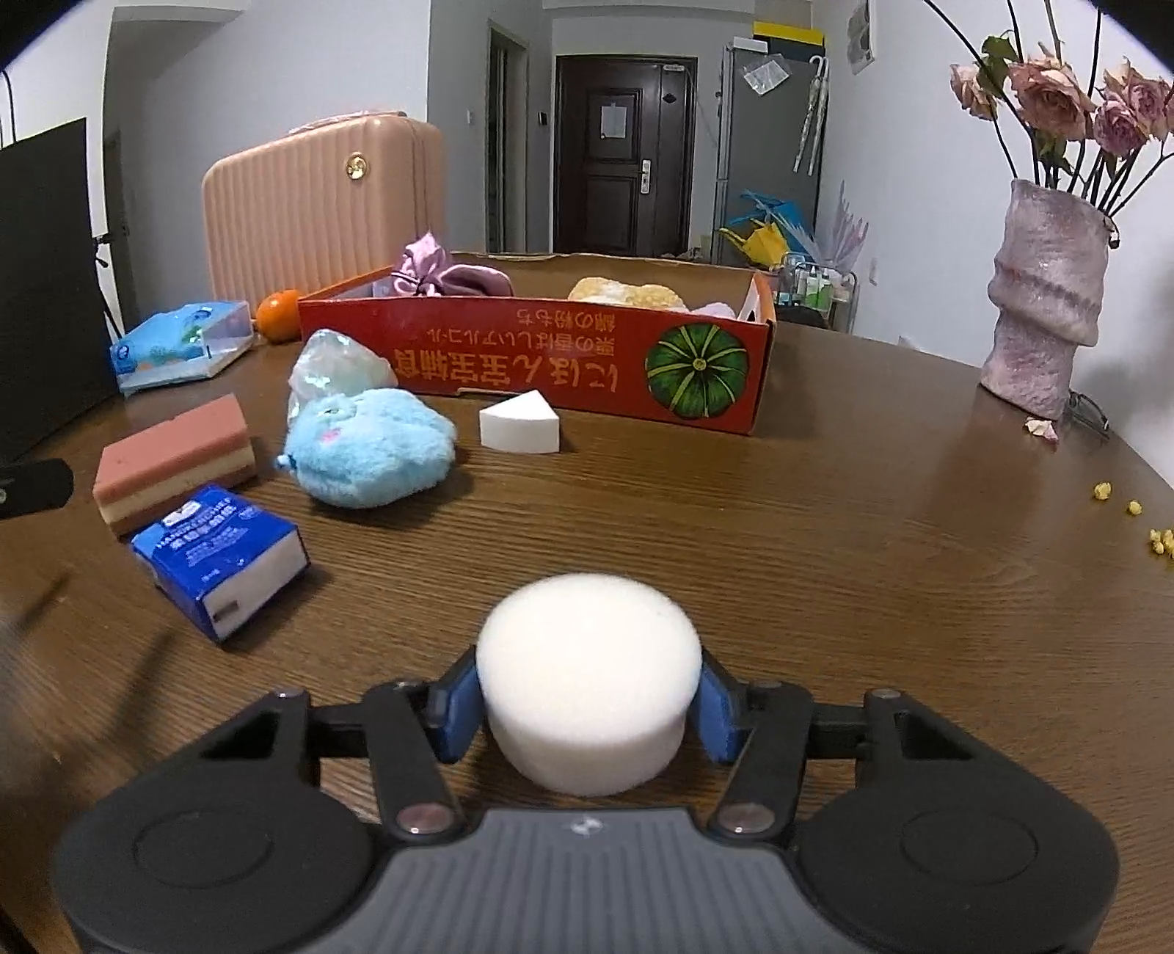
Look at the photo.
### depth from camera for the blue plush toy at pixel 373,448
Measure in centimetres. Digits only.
22.5

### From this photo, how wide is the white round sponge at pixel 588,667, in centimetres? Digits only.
4.7

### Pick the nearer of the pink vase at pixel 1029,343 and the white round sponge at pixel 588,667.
white round sponge

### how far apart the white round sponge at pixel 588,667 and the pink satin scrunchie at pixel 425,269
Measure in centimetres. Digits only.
36.6

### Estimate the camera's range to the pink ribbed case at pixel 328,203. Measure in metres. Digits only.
0.466

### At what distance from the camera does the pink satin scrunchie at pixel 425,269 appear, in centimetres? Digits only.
37.2

